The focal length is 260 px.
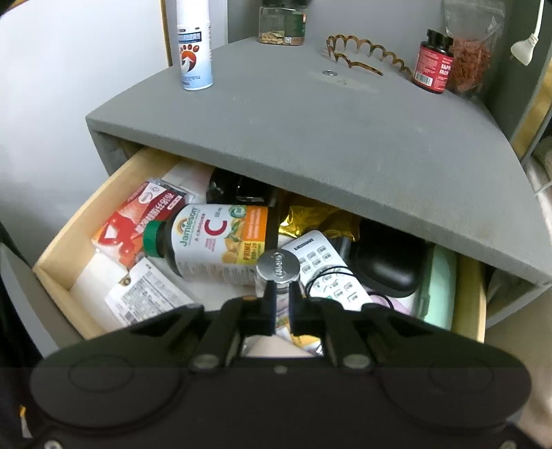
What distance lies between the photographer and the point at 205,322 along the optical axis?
0.077 metres

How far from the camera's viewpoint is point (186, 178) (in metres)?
0.337

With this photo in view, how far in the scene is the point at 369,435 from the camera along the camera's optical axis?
3.4 cm

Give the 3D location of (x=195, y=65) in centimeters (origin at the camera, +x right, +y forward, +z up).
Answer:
(-8.8, 21.6, 17.1)

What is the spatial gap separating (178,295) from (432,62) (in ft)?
1.455

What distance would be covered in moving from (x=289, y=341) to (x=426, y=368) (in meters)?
0.187

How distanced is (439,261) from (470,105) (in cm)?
26.7

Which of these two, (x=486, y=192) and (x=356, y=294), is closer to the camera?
(x=486, y=192)

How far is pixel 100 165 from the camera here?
39.0 cm

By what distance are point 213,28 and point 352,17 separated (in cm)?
31.6

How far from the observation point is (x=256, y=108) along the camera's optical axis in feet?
0.701

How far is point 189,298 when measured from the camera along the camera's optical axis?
24.0 centimetres

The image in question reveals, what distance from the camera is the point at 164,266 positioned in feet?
0.842

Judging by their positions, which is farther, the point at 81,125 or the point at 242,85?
the point at 81,125

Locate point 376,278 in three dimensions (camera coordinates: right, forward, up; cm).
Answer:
(9.7, 24.3, -4.9)

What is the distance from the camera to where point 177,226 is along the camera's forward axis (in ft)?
0.764

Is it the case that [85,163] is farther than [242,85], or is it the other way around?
[85,163]
